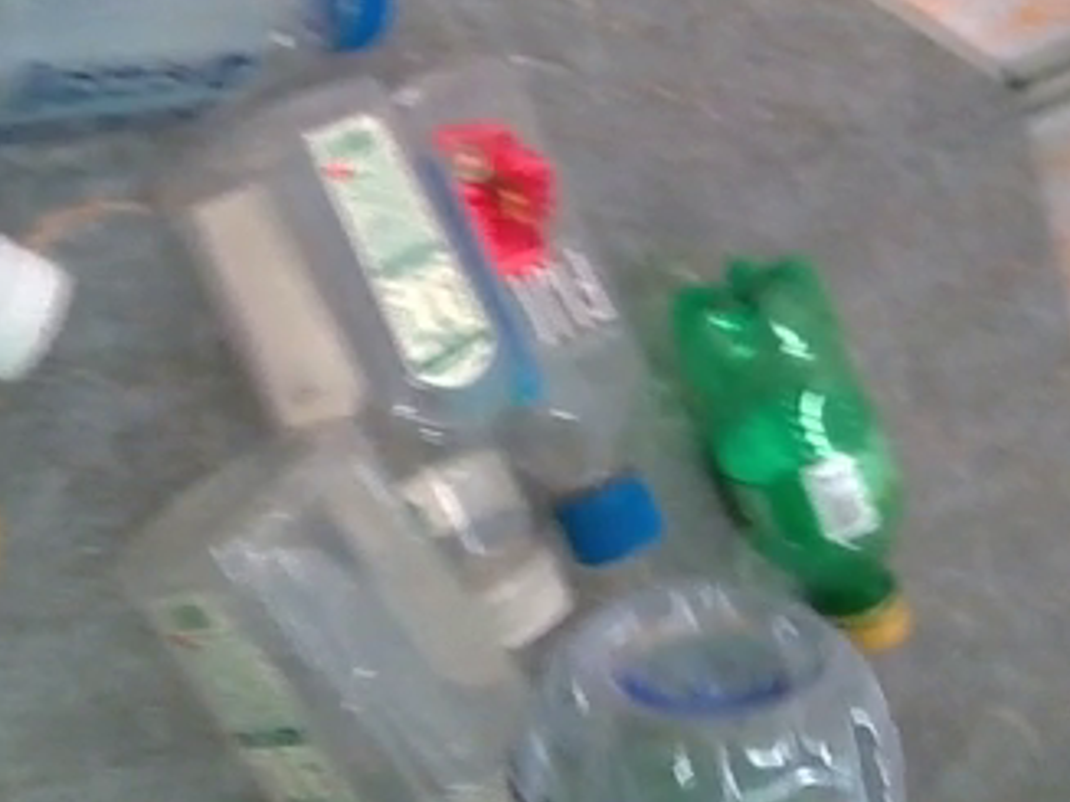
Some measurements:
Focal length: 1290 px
how wide would u say the green bottle located at 783,414 is
Tell me briefly.

Best guess: 59 millimeters.

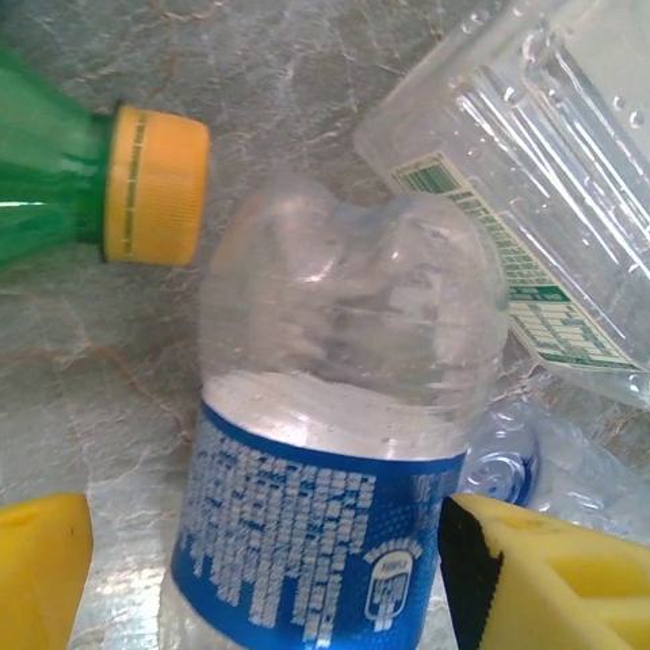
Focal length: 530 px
how wide would u say the yellow cap located at 159,152 is
Tell me briefly.

Best guess: 18 millimeters.

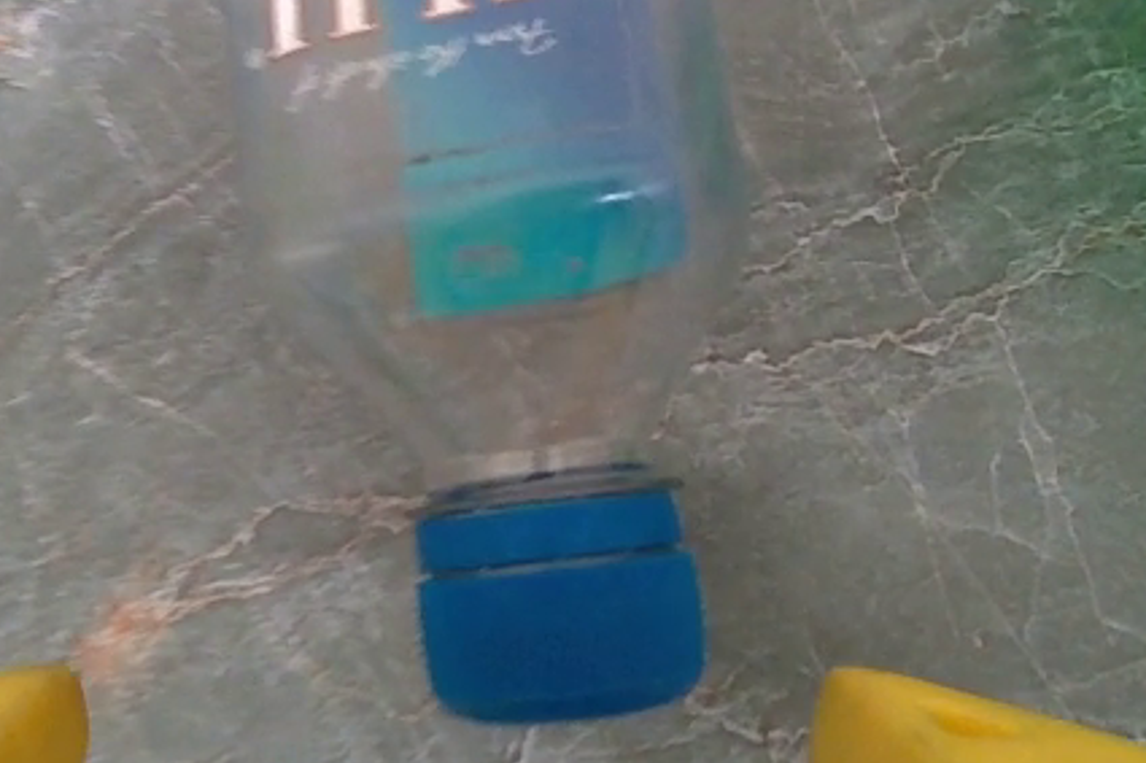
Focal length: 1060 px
how wide would u say the blue cap located at 559,607 is
Tell me briefly.

Best guess: 29 millimeters.

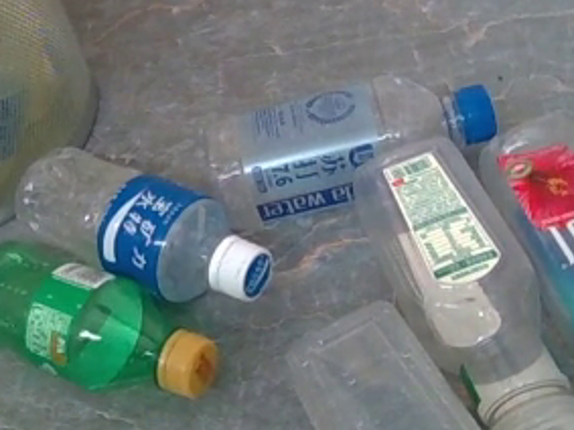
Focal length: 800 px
how wide would u say the blue-capped bottle located at 153,230 is
Tell me briefly.

Best guess: 56 millimeters.

